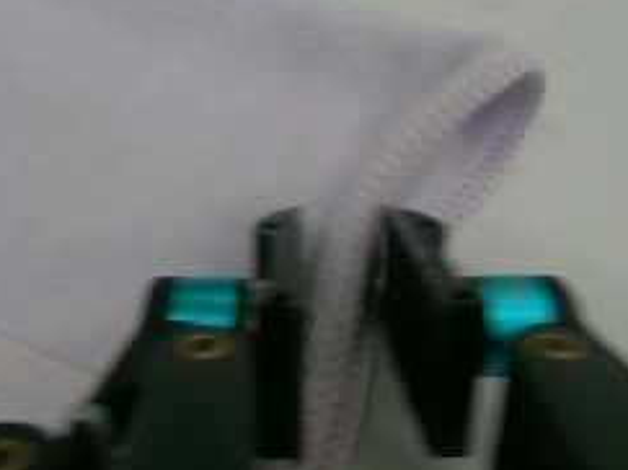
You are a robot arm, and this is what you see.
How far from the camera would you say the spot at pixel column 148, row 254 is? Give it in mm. 121 mm
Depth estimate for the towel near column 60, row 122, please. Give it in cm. 14.2 cm
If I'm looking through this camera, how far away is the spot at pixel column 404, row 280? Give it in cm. 8.5 cm
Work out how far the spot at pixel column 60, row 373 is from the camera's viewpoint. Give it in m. 0.103 m
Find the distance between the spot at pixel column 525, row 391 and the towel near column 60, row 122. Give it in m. 0.127 m
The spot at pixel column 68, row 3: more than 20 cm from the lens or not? no
